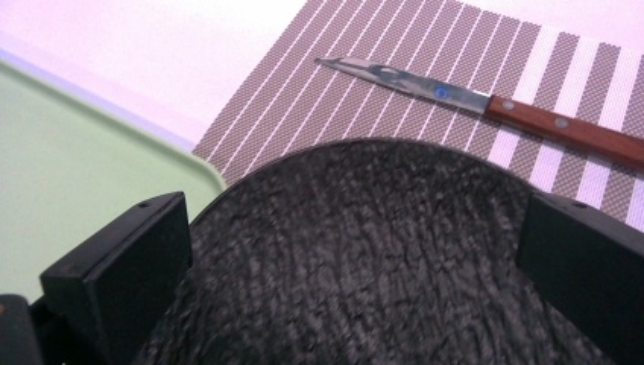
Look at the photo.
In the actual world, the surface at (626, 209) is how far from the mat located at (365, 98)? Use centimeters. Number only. 14.4
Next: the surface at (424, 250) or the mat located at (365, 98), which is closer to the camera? surface at (424, 250)
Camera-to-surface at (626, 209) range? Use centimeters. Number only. 16.1
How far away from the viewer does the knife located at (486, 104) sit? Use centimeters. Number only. 18.5
